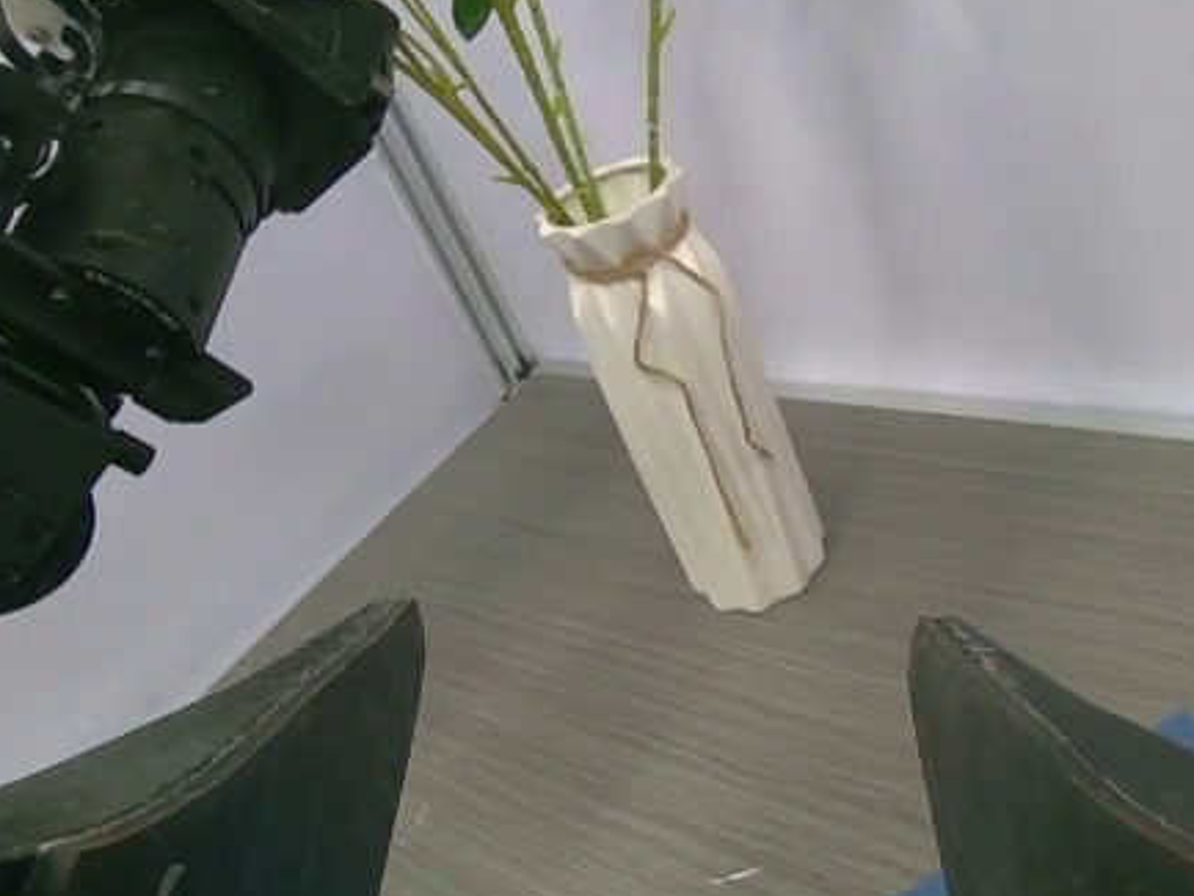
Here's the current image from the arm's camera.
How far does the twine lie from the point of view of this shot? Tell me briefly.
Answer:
The camera is 47.9 cm from the twine.
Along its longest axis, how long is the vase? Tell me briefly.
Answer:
That's around 24.0 cm.
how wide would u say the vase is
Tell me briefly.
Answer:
My estimate is 7.5 cm.
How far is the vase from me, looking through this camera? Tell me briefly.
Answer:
It's about 49.2 cm away.
